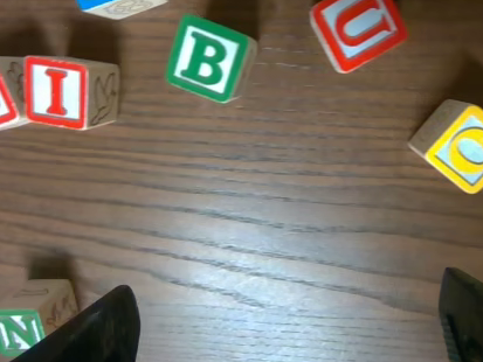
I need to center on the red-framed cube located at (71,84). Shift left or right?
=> left
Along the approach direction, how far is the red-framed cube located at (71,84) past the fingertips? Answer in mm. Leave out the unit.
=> 95
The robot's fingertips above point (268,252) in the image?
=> no
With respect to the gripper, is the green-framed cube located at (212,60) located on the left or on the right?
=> left
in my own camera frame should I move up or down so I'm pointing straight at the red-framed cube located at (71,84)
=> up
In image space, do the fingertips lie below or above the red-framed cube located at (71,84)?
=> below
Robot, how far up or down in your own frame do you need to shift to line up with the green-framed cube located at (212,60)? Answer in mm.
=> up: 47
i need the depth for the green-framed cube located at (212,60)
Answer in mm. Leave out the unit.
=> 160
